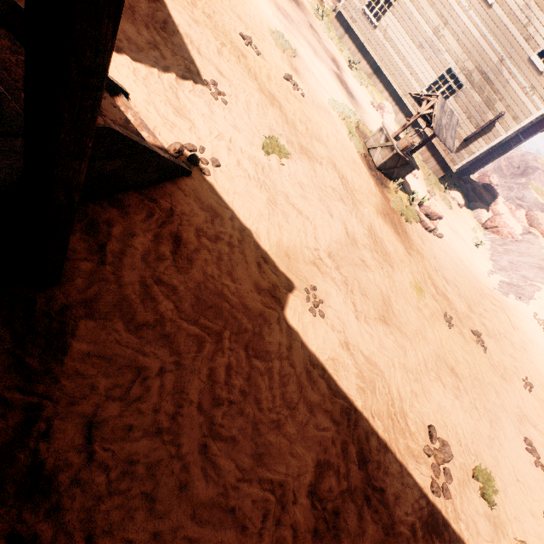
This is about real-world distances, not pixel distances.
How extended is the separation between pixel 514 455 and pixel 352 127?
379 inches

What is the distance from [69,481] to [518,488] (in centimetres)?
765

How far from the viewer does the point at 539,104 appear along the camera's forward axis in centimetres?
1288

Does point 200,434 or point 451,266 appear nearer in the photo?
point 200,434

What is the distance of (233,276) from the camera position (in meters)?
3.04

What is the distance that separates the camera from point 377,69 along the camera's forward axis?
1630 centimetres

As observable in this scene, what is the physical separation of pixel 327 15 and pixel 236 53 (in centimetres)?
1774

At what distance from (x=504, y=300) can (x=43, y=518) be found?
527 inches

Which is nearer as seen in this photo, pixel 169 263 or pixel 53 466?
pixel 53 466

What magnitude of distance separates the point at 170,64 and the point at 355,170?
5.01 metres

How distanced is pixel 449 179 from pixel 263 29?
714 inches

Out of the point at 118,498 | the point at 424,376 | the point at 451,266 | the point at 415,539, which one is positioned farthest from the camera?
the point at 451,266

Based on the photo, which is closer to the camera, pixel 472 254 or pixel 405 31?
pixel 472 254

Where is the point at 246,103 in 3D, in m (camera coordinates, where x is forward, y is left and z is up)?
(5.03, 0.48, 3.12)

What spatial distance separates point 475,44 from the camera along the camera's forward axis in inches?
532

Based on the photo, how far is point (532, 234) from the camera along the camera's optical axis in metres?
18.1

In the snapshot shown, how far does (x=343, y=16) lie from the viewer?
1645cm

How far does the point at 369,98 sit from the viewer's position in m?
14.3

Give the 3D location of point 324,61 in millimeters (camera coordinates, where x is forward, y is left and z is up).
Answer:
(11391, -2189, 8810)

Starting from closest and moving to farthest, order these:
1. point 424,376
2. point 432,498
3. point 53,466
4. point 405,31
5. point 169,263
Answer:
point 53,466 → point 169,263 → point 432,498 → point 424,376 → point 405,31

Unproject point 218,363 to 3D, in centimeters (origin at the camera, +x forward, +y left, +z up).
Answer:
(245, 48, -82)

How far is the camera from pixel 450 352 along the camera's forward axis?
241 inches

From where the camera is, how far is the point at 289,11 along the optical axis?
1158 cm
